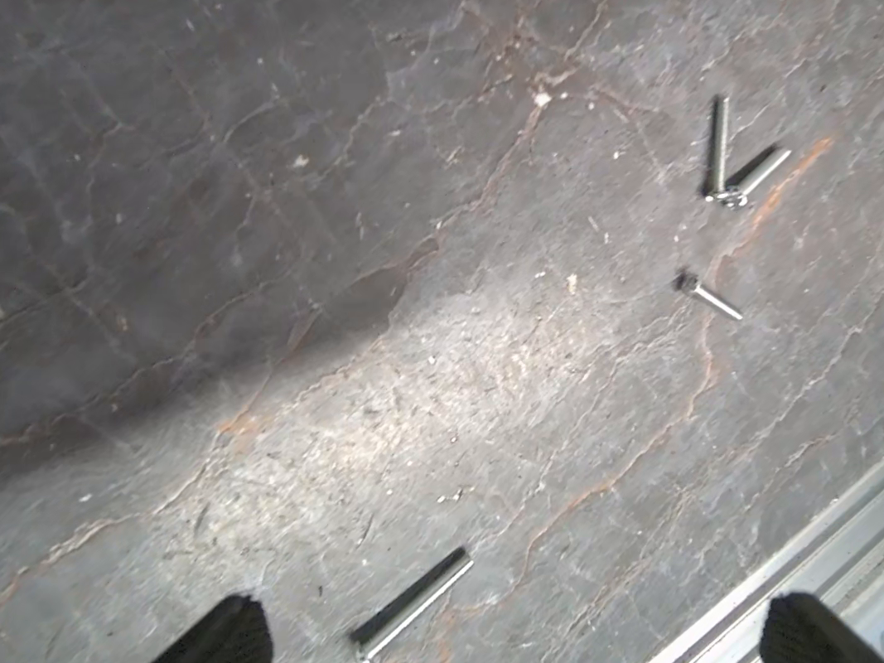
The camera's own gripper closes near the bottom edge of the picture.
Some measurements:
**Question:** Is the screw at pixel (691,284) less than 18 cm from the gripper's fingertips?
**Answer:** yes

